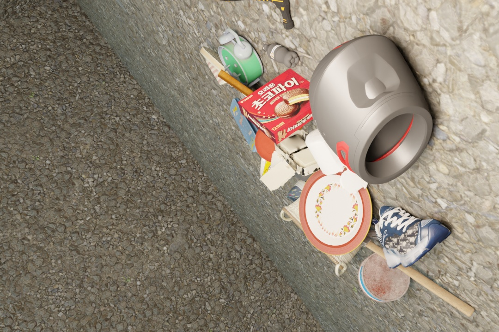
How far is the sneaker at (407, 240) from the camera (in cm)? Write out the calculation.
Opposite edges: (375, 231), (450, 231)
Actual size across the view ≈ 16.5 cm
Size in the image = 450 - 375 = 75 px
Focal length ≈ 420 px
Depth = focal length * actual size / size in the image = 420 * 16.5 / 75 = 92.4 cm
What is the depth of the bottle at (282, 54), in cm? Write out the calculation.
Opposite edges: (265, 46), (298, 63)
Actual size across the view ≈ 8.3 cm
Size in the image = sqrt((298 - 265)^2 + (63 - 46)^2) = 37 px
Depth = focal length * actual size / size in the image = 420 * 8.3 / 37 = 94.2 cm
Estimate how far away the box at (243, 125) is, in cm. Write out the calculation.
Opposite edges: (230, 104), (256, 149)
Actual size across the view ≈ 17.1 cm
Size in the image = sqrt((256 - 230)^2 + (149 - 104)^2) = 52 px
Depth = focal length * actual size / size in the image = 420 * 17.1 / 52 = 138.1 cm
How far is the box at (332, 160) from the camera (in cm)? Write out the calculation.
Opposite edges: (306, 135), (358, 191)
Actual size across the view ≈ 17.7 cm
Size in the image = sqrt((358 - 306)^2 + (191 - 135)^2) = 76 px
Depth = focal length * actual size / size in the image = 420 * 17.7 / 76 = 97.8 cm
